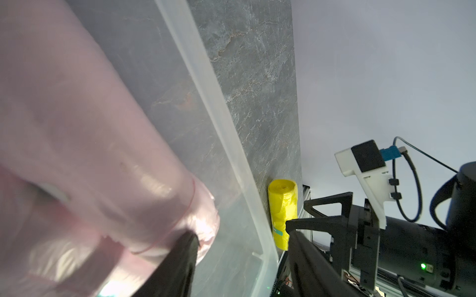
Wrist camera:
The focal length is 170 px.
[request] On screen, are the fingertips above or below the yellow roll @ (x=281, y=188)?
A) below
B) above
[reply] A
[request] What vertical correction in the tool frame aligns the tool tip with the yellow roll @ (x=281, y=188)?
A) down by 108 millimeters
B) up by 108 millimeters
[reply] A
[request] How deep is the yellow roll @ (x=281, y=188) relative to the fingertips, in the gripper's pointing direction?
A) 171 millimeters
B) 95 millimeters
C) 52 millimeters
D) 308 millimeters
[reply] A
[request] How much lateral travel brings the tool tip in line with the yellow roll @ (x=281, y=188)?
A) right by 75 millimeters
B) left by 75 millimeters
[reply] A
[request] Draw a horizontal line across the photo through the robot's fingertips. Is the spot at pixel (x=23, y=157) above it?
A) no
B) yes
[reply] B
